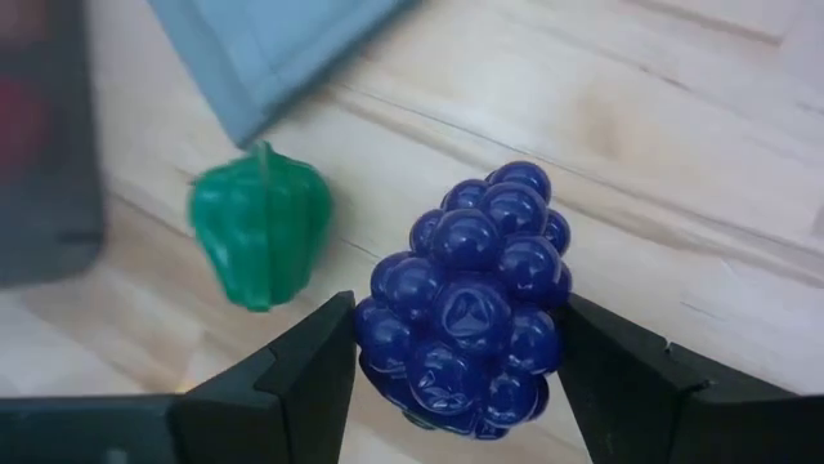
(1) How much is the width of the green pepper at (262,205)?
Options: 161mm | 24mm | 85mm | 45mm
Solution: 45mm
